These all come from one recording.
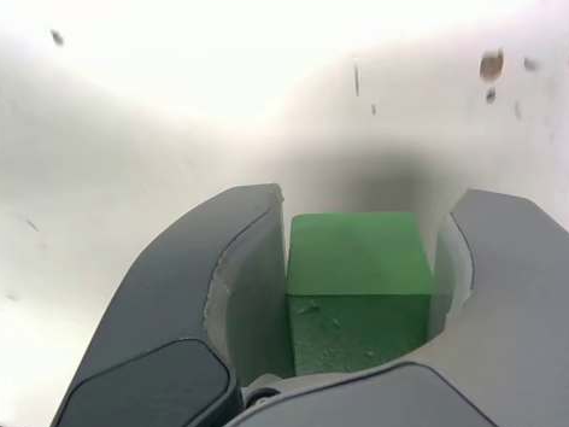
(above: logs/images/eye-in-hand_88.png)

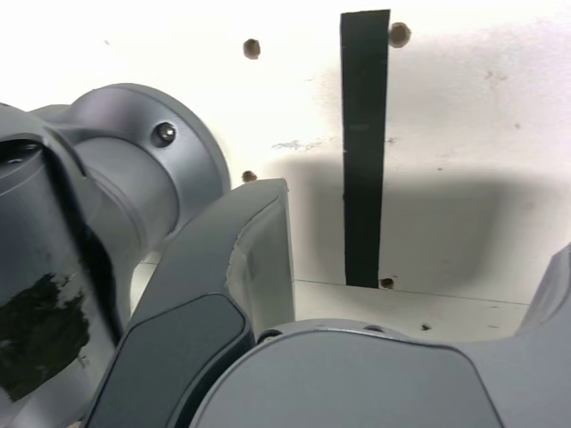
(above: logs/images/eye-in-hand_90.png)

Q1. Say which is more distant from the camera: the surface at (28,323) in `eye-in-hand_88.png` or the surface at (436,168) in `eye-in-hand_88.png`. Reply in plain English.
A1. As for the surface at (28,323) in `eye-in-hand_88.png` and the surface at (436,168) in `eye-in-hand_88.png`, the farther away is the surface at (28,323) in `eye-in-hand_88.png`.

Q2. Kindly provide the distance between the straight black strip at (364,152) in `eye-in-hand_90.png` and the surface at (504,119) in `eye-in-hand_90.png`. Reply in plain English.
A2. The distance separating the straight black strip at (364,152) in `eye-in-hand_90.png` and the surface at (504,119) in `eye-in-hand_90.png` is roughly 2.4 inches.

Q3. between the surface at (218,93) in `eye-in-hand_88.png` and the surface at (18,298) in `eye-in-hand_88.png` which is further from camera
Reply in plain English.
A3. Of the surface at (218,93) in `eye-in-hand_88.png` and the surface at (18,298) in `eye-in-hand_88.png`, the more remote from the camera is the surface at (18,298) in `eye-in-hand_88.png`.

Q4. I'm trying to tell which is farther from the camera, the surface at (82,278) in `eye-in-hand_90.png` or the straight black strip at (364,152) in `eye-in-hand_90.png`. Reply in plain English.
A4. Ranking the surface at (82,278) in `eye-in-hand_90.png` and the straight black strip at (364,152) in `eye-in-hand_90.png` by depth, the farther comes out as the straight black strip at (364,152) in `eye-in-hand_90.png`.

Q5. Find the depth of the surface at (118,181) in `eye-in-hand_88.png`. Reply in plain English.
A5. Along the camera's viewing axis, the surface at (118,181) in `eye-in-hand_88.png` is 11.2 inches out.

